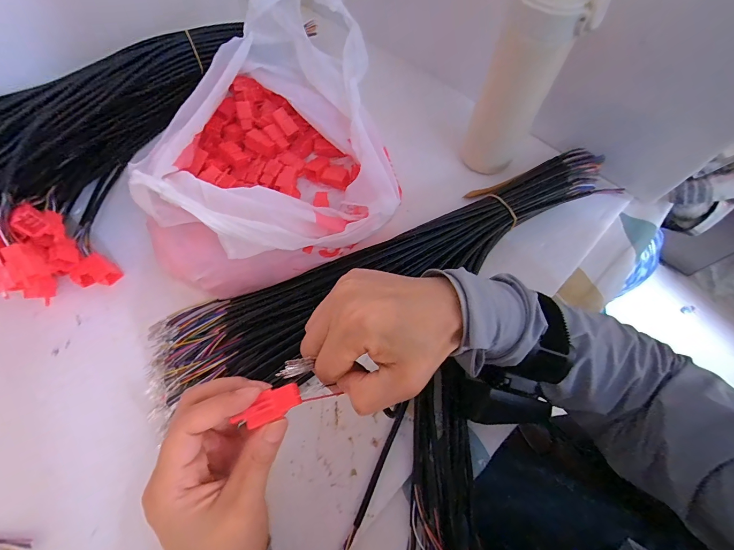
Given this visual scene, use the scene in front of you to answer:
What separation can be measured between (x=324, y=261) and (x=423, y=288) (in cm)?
13.2

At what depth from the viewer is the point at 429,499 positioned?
0.251 metres

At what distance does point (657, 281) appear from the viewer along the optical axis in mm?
1164

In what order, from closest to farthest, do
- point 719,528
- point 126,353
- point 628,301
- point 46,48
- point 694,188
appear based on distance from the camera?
point 719,528 → point 126,353 → point 694,188 → point 46,48 → point 628,301

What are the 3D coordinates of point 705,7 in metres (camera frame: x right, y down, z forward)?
(0.251, -0.199, 0.244)

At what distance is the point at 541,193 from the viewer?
0.362 m

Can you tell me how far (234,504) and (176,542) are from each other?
0.106 feet

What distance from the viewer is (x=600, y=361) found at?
0.248 metres

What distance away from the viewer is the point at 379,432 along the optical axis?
27.8 centimetres

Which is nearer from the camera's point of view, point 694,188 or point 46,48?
point 694,188

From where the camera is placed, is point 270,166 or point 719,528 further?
point 270,166

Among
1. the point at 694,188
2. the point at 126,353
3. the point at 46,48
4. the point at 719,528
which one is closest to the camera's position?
the point at 719,528

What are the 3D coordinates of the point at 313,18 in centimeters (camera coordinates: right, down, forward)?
(-8.0, -38.4, 49.1)

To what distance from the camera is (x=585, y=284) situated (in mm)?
350

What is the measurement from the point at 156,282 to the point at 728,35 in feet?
1.644

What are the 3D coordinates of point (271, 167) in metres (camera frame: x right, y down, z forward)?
(-0.113, -0.127, 0.387)

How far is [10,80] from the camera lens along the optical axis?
1.483ft

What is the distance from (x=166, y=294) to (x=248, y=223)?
0.146m

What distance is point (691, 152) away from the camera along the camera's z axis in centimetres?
35.8

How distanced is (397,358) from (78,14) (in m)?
0.670

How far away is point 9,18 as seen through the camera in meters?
0.437

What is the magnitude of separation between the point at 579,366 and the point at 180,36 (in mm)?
549

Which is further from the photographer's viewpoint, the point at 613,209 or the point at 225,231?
the point at 613,209
